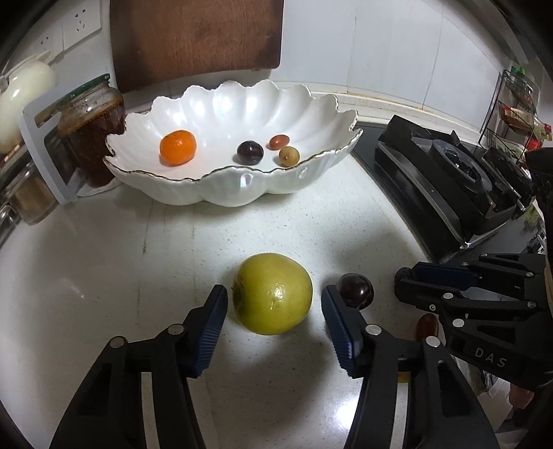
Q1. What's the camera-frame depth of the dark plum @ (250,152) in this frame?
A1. 8.3in

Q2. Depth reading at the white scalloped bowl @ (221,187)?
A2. 5.0in

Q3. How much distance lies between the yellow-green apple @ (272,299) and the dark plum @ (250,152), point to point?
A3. 6.4in

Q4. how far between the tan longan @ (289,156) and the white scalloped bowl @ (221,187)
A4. 4.3in

